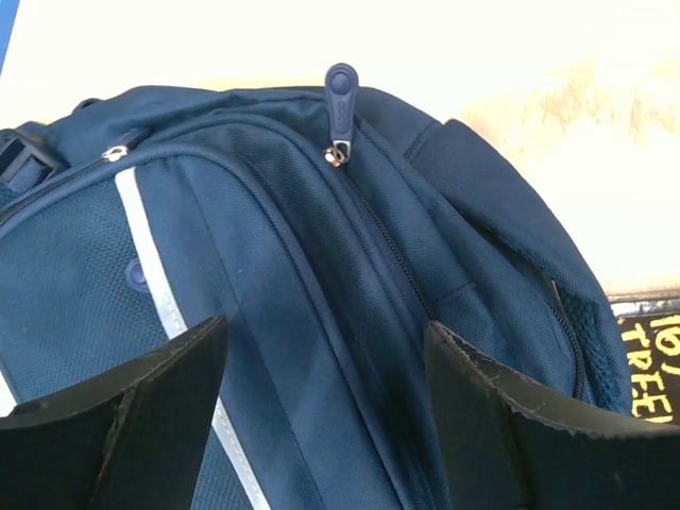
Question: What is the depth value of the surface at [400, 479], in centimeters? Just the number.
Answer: 14.3

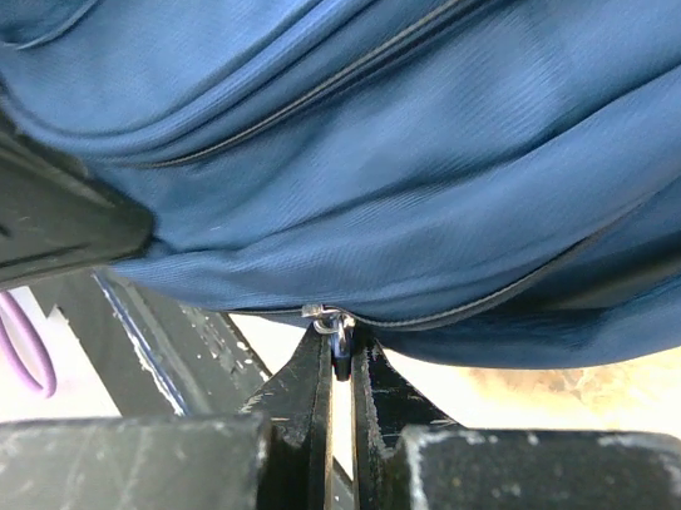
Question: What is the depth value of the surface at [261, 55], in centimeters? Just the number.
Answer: 9.7

